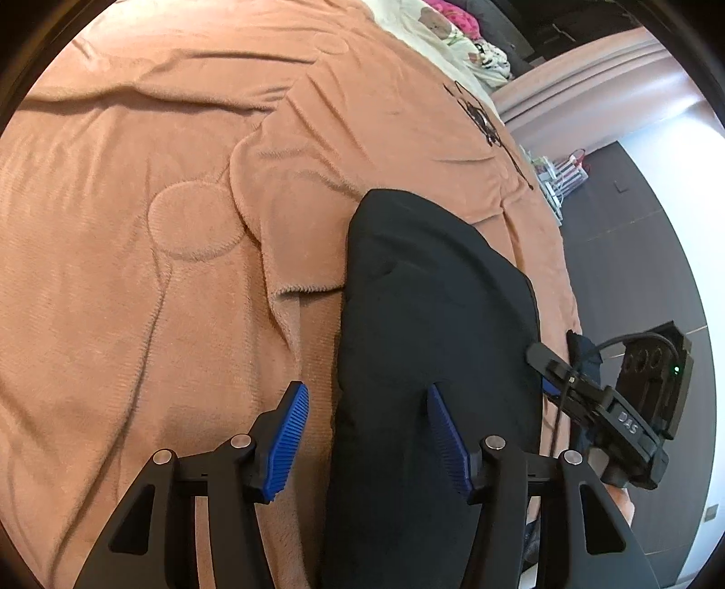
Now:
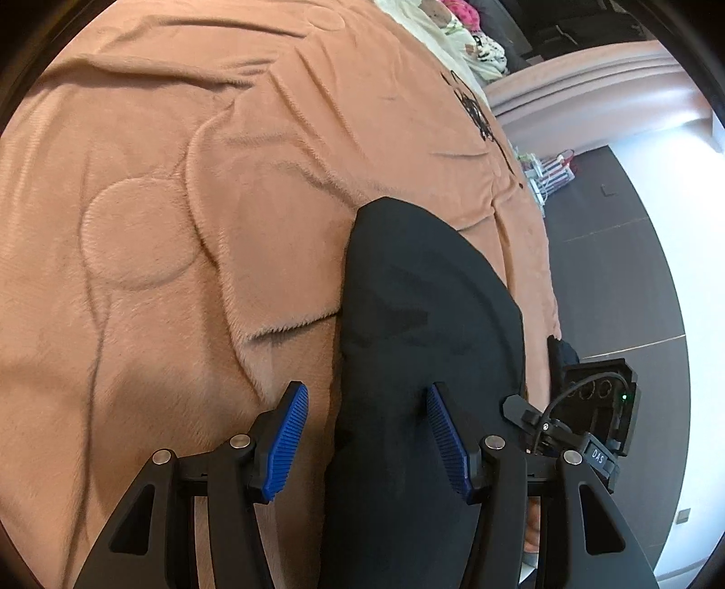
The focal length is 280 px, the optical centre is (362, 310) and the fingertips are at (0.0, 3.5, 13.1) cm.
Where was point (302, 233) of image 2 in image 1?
[321, 224]
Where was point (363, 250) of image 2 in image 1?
[364, 237]
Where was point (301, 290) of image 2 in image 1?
[320, 266]
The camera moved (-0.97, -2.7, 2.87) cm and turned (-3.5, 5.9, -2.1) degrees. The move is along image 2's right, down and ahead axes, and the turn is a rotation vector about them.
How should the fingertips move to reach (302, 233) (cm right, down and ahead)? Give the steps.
Same point in image 1: (321, 224)
Lens distortion: small
Corrected for the turn = (321, 224) rotated by (3.5, -5.9, 2.1) degrees = (293, 201)
Disparity in y = 201 - 233 = -32 px
Pixels from centre = 201 - 310 = -109 px
Depth = (focal length × move down - pixels from centre × move ahead) / disparity = (280 × (-2.7) - (-109) × 2.87) / (-32) = (-756 - (-312.83)) / (-32) = -443.17 / (-32) = 13.8 cm
Right of the camera ≈ -3.1 cm
Down from the camera ≈ -4.0 cm
Offset = (right, down, depth) - fingertips = (-3.1, -4.0, 13.8) - (0.0, 3.5, 13.1) = (-3.1, -7.5, 0.7) cm
Between the fingers? no
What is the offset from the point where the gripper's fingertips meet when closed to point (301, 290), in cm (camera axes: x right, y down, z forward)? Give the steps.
Same point in image 1: (320, 266)
Lens distortion: small
Corrected for the turn = (320, 266) rotated by (3.5, -5.9, 2.1) degrees = (291, 245)
Disparity in y = 245 - 290 = -45 px
Pixels from centre = 245 - 310 = -65 px
Depth = (focal length × move down - pixels from centre × move ahead) / disparity = (280 × (-2.7) - (-65) × 2.87) / (-45) = (-756 - (-186.55)) / (-45) = -569.45 / (-45) = 12.7 cm
Right of the camera = (x - centre x) × depth / focal length = (301 - 362) × 12.7 / 280 = -2.8 cm
Down from the camera = (y - centre y) × depth / focal length = (290 - 310) × 12.7 / 280 = -0.9 cm
Offset = (right, down, depth) - fingertips = (-2.8, -0.9, 12.7) - (0.0, 3.5, 13.1) = (-2.8, -4.4, -0.4) cm
Between the fingers? no
